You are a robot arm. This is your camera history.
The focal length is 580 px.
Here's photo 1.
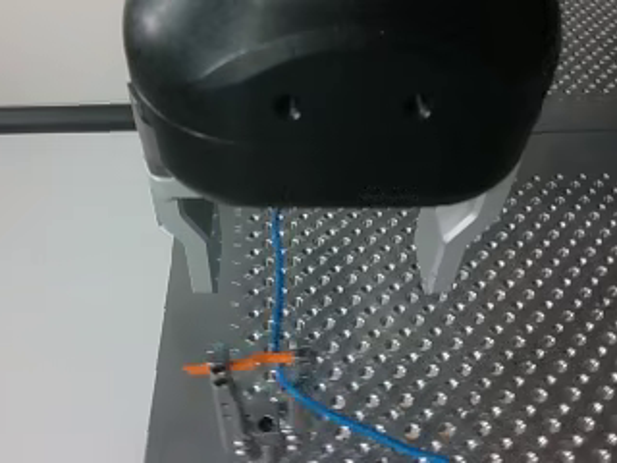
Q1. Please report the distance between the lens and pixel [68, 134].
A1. Roughly 623 mm

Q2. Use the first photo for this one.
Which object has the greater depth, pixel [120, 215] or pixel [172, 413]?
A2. Pixel [120, 215]

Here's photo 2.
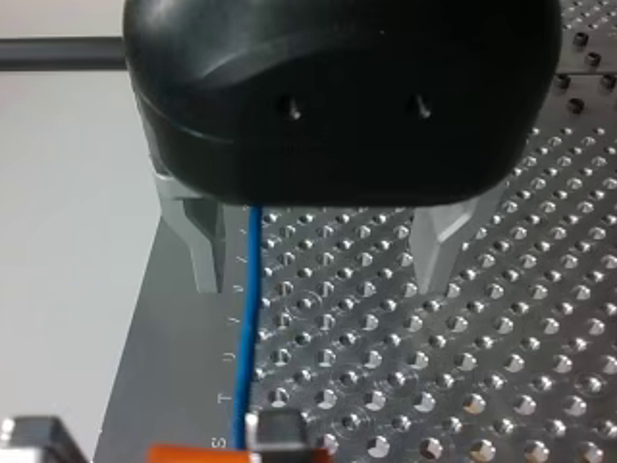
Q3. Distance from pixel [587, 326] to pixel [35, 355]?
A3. Roughly 257 mm

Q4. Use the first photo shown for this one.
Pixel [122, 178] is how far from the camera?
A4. Roughly 544 mm

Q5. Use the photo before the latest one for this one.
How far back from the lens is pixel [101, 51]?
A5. Roughly 1725 mm

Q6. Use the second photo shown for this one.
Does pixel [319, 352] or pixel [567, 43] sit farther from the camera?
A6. Pixel [567, 43]

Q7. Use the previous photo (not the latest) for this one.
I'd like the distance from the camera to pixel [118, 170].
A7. Roughly 554 mm

